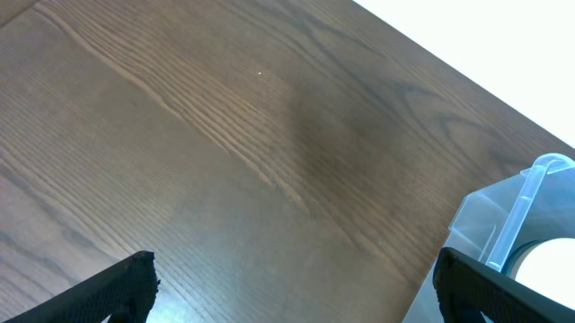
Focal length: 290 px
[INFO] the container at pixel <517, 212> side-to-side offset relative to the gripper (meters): right: 0.229
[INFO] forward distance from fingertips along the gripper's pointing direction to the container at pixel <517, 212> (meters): 0.167
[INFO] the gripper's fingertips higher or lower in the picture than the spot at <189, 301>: higher
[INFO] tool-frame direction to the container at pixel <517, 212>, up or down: down
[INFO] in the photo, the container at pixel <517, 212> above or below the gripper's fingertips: above
